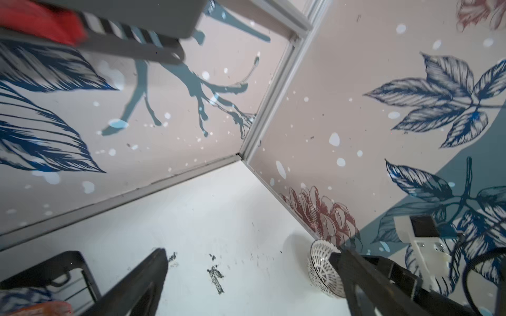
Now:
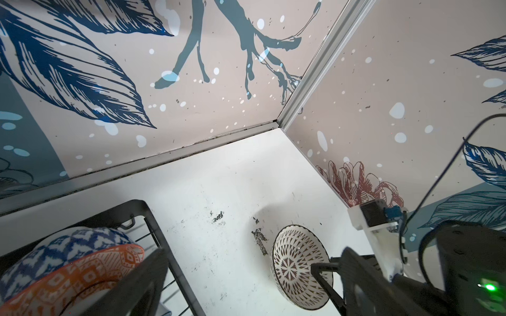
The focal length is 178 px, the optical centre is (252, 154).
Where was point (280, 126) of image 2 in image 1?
[242, 158]
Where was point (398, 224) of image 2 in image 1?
moved
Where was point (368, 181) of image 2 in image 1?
[324, 204]
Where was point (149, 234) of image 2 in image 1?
[85, 288]
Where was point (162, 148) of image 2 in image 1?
[114, 191]
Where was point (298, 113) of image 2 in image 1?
[258, 145]
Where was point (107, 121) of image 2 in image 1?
[47, 171]
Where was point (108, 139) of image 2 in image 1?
[48, 188]
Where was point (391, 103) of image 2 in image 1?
[329, 133]
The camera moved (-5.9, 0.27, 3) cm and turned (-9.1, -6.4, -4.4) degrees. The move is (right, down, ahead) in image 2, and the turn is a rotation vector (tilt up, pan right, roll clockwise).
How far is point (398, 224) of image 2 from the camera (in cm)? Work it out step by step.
In image 1: it moved, so can't triangulate
Depth by eye: about 25.2 cm
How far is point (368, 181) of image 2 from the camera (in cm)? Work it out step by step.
In image 1: (324, 204)
Lens distortion: small
With the camera's turn undone = (324, 204) rotated by (9.1, 6.4, 4.4) degrees = (342, 182)
Parallax in x = 342 - 368 = -26 px
Pixels from centre = 342 - 252 = 90 px
Depth = (focal length * move right - pixels from centre * move ahead) / parallax = (178 * (-5.9) - 90 * 3) / (-26) = (-1050.2 - 270) / (-26) = -1320.2 / (-26) = 50.8 cm
